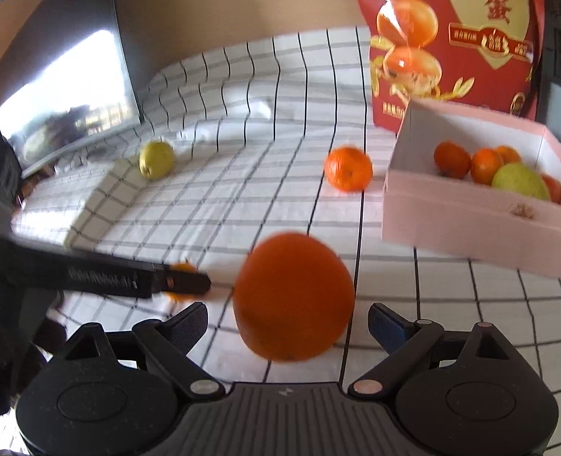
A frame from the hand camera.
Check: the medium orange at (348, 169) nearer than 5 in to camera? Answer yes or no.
no
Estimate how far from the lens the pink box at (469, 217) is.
About 6.5 in.
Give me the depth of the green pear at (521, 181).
I'd say 6.5 in.
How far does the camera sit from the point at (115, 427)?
About 1.4 in from the camera.
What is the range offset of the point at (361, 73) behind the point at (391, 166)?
Something like 8.1 in.
